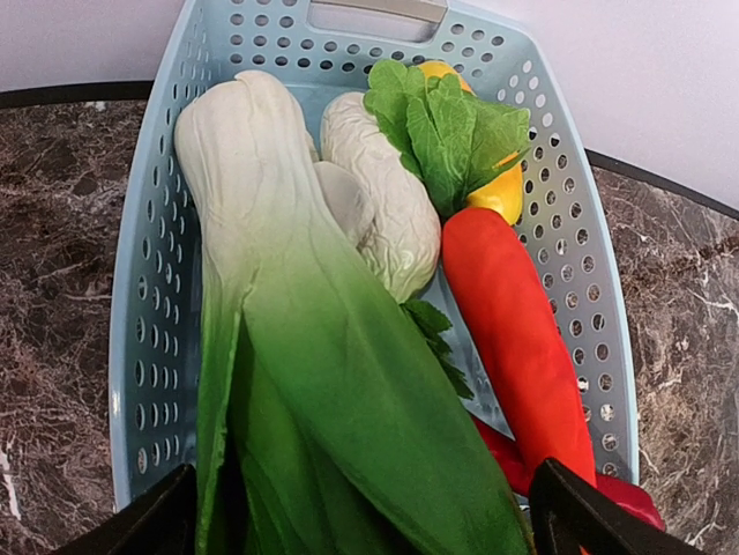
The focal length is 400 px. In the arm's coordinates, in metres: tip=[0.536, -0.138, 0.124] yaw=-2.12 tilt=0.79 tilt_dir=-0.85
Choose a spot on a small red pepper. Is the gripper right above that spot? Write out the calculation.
Small red pepper: pixel (625, 494)
Going straight down, the gripper lands at: (310, 451)
Gap right in the image ≈ 0.121 m
Gap up in the image ≈ -0.028 m
Image right, in the arm's axes = (cos(yaw), sin(yaw)) = (cos(-2.12), sin(-2.12)) = (-0.522, -0.853)
Image up, in the arm's axes = (-sin(yaw), cos(yaw)) = (0.853, -0.522)
Move = gap right × image right + gap up × image up = 0.121 × (-0.522, -0.853) + (-0.028) × (0.853, -0.522) = (-0.087, -0.089) m
Target = tip + move = (0.536, -0.138) + (-0.087, -0.089) = (0.449, -0.227) m
Distance to move = √((-0.087)² + (-0.089)²) = 0.124 m
Lined up (within 0.02 m)? 0.124 ≥ 0.02, so no
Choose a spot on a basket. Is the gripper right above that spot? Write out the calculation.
Basket: pixel (222, 37)
Going straight down, the gripper lands at: (310, 451)
Gap right in the image ≈ -0.068 m
Gap up in the image ≈ 0.219 m
Image right, in the arm's axes = (cos(yaw), sin(yaw)) = (cos(-2.12), sin(-2.12)) = (-0.522, -0.853)
Image up, in the arm's axes = (-sin(yaw), cos(yaw)) = (0.853, -0.522)
Move = gap right × image right + gap up × image up = -0.068 × (-0.522, -0.853) + 0.219 × (0.853, -0.522) = (0.222, -0.056) m
Target = tip + move = (0.536, -0.138) + (0.222, -0.056) = (0.758, -0.194) m
Distance to move = √(0.222² + (-0.056)²) = 0.229 m
Lined up (within 0.02 m)? 0.229 ≥ 0.02, so no
